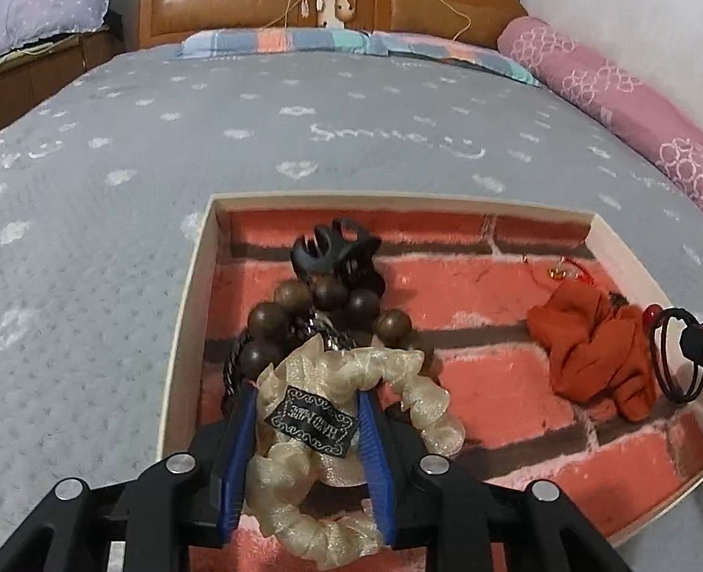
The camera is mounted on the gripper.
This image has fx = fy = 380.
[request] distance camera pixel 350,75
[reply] 764mm
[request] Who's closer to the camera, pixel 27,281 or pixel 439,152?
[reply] pixel 27,281
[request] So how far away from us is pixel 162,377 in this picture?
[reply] 169mm
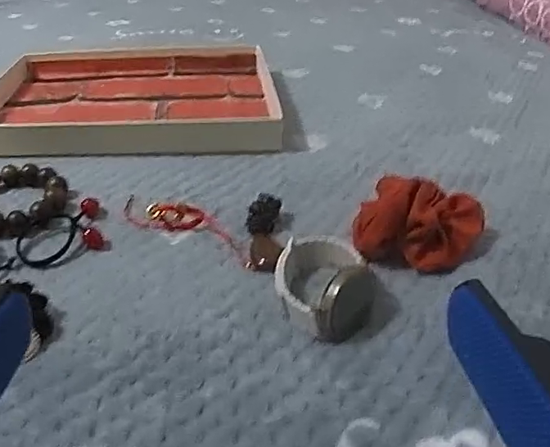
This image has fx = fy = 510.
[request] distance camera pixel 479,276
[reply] 324mm
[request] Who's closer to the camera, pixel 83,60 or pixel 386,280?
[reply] pixel 386,280
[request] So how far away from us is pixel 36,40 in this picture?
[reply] 803mm
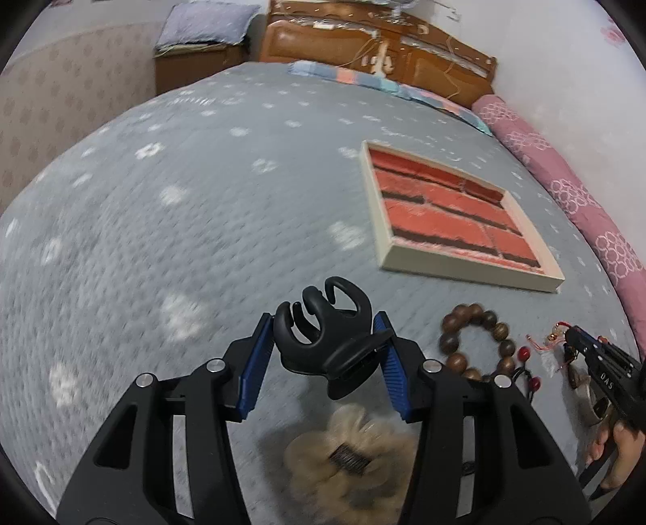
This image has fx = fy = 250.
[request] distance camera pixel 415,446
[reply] 111mm
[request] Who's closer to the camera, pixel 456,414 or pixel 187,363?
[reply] pixel 456,414
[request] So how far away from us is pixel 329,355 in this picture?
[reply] 85mm
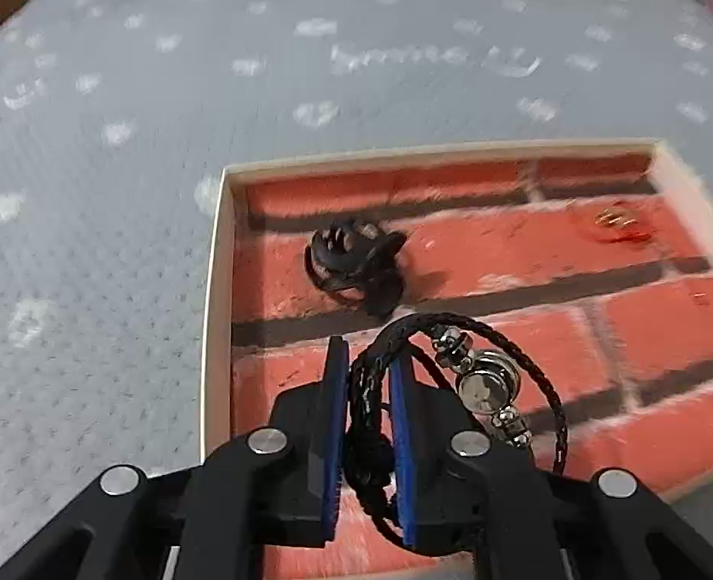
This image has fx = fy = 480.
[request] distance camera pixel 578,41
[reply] 515mm
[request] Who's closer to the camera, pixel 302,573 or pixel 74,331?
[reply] pixel 302,573
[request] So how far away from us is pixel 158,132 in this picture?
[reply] 385mm
